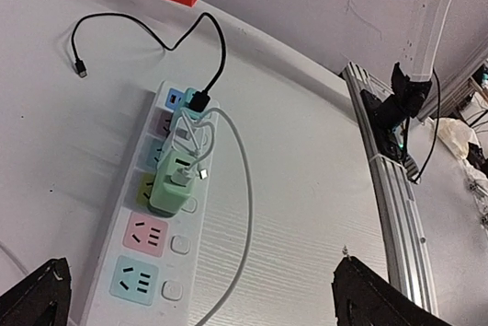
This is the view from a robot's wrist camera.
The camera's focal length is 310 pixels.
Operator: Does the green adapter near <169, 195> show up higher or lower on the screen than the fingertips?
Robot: Higher
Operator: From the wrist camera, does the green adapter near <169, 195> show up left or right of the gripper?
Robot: Left
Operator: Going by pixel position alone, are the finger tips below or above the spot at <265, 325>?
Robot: Above
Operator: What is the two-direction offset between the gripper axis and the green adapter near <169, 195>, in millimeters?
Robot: Left: 25 mm, down: 65 mm
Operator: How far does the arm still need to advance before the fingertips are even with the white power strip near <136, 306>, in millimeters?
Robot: ~63 mm
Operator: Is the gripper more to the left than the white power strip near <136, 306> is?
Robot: No
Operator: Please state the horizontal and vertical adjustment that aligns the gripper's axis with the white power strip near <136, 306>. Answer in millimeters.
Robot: Left: 49 mm, down: 124 mm
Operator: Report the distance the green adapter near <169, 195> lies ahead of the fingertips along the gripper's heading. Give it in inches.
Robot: ~5.0 in
